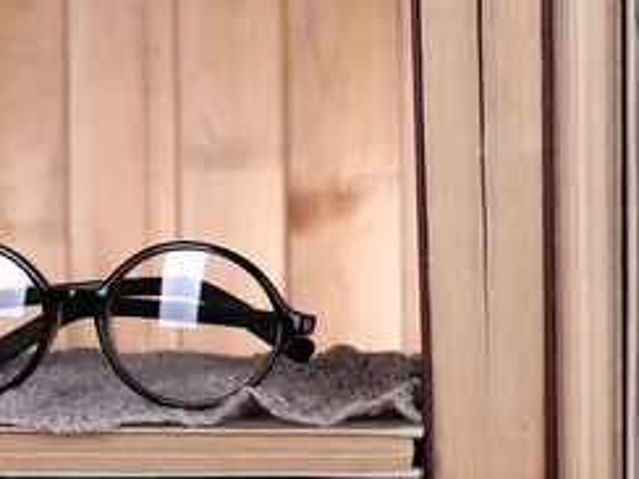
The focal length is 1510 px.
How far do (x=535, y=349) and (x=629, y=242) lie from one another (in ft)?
0.20

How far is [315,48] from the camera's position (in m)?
1.31

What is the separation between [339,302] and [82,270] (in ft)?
0.75

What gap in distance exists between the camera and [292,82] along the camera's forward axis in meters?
1.32

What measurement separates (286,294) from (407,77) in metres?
0.22

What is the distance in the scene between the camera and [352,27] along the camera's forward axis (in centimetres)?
131

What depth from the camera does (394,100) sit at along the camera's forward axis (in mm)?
1321

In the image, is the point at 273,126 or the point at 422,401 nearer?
the point at 422,401

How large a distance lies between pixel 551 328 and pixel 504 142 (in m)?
0.08

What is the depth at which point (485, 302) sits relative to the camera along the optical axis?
64 centimetres

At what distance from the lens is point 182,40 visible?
132cm

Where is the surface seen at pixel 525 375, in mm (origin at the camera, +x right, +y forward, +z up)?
(87, 635, -57)

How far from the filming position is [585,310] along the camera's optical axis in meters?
0.64

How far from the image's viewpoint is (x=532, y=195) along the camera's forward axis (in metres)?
0.63

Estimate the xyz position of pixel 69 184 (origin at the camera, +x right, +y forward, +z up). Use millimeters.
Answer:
(-219, 1330, 48)

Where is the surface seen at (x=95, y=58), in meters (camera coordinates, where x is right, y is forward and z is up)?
(-0.20, 1.32, 0.16)

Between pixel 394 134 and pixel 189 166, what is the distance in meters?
0.18

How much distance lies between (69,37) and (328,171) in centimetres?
25

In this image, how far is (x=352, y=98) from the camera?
4.33 feet

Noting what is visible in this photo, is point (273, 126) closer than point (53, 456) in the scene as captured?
No

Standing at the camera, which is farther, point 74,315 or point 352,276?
point 352,276
